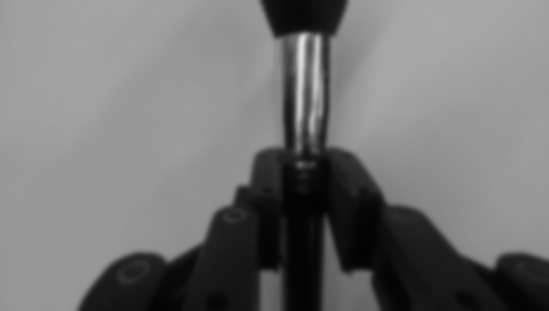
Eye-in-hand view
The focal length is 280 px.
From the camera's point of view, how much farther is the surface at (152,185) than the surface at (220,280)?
Roughly 92 millimetres farther from the camera.
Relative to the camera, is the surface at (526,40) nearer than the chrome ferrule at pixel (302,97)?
no
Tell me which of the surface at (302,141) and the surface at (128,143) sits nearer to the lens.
It looks like the surface at (302,141) is nearer.
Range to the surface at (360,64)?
141 millimetres, roughly.
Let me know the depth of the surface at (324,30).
74 millimetres from the camera.
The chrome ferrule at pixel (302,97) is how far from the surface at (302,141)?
roughly 12 millimetres
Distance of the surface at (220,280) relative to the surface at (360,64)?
My estimate is 125 millimetres.
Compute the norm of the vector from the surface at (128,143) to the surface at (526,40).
They're about 205 millimetres apart.
